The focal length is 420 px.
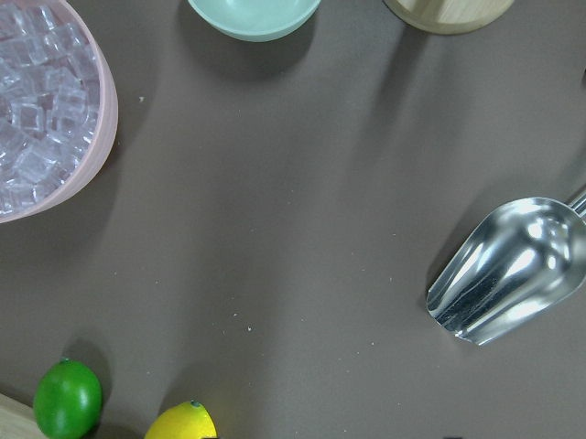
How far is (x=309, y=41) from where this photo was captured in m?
0.41

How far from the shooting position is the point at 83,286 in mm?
412

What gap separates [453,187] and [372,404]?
21.9cm

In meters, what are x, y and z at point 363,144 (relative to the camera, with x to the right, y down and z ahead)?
(0.067, -0.070, 0.405)

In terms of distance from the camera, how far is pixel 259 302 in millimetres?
405

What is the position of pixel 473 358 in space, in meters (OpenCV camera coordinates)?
(0.169, 0.132, 0.397)

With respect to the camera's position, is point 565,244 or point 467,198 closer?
point 565,244

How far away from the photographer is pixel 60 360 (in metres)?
0.39

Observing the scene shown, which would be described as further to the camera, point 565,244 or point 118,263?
point 118,263

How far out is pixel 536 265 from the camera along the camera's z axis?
36.8 cm

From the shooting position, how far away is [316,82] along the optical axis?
1.340ft

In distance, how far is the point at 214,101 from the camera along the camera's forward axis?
0.41 meters

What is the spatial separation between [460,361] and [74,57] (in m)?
0.44

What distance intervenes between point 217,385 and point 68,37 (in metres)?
0.34

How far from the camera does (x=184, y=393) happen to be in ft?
1.33

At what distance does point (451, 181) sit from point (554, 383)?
21.1 cm

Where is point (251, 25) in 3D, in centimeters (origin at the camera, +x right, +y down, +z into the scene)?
(-4.1, -18.4, 40.2)

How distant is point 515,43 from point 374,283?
0.27 m

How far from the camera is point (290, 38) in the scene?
410 millimetres

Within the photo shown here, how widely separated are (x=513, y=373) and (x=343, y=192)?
0.23 meters
